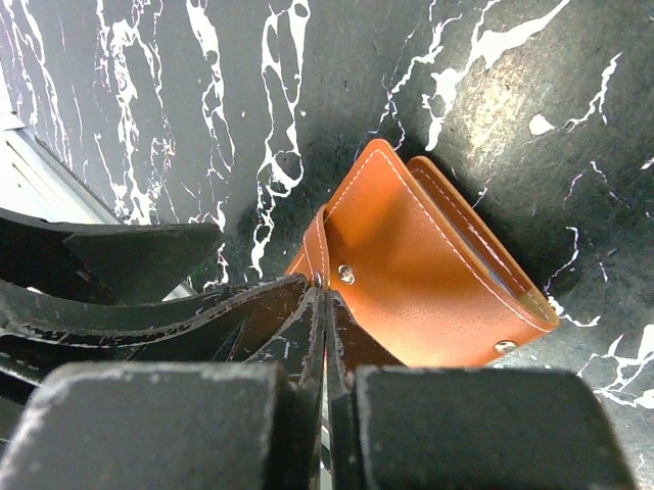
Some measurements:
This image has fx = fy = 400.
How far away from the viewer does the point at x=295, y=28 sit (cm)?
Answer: approx. 15.5 cm
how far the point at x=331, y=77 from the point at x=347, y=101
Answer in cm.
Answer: approx. 1.2 cm
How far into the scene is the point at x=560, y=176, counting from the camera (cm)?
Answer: approx. 11.5 cm
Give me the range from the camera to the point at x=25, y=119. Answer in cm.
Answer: approx. 40.6 cm
